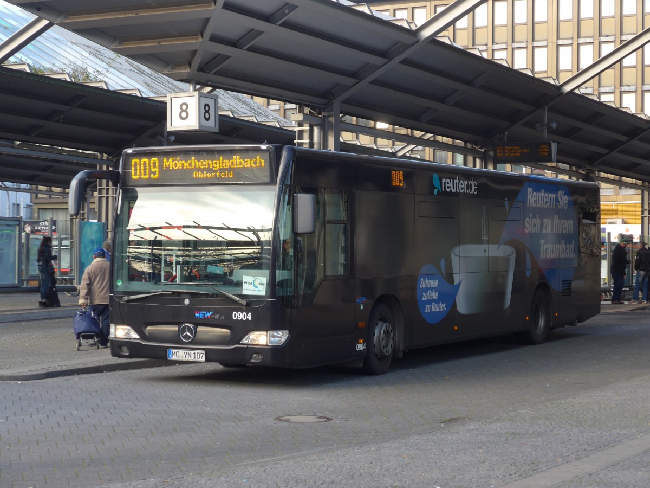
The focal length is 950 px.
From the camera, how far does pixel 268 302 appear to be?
34.2 ft

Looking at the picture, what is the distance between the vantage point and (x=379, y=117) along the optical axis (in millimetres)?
22719

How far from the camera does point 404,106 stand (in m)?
22.6

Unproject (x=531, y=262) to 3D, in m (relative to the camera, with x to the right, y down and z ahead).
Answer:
(3.54, 0.31, 16.28)

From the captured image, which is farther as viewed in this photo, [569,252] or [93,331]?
[569,252]

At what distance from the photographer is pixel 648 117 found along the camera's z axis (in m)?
29.7

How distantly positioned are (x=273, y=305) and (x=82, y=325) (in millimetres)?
4682

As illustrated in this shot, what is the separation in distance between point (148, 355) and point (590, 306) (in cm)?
1040

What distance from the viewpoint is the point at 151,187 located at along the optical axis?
11.1 metres

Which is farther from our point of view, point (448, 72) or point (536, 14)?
point (536, 14)

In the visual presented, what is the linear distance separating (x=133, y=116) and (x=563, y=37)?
5166 centimetres

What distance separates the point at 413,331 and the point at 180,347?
3490mm

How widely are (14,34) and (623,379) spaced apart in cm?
1104

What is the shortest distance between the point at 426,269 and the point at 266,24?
5020mm

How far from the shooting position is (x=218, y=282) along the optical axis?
10641mm

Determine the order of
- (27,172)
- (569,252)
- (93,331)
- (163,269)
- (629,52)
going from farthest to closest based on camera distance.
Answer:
(27,172) > (629,52) > (569,252) > (93,331) > (163,269)

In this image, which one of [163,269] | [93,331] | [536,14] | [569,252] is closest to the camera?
[163,269]

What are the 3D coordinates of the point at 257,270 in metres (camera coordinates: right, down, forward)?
(-0.75, 0.30, 10.48)

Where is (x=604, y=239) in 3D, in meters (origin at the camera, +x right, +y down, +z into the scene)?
(9.44, -0.14, 32.03)

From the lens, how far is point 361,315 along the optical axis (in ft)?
38.4

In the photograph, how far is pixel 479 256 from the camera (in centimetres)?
1458

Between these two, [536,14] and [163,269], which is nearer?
[163,269]

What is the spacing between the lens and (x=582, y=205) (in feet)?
60.0
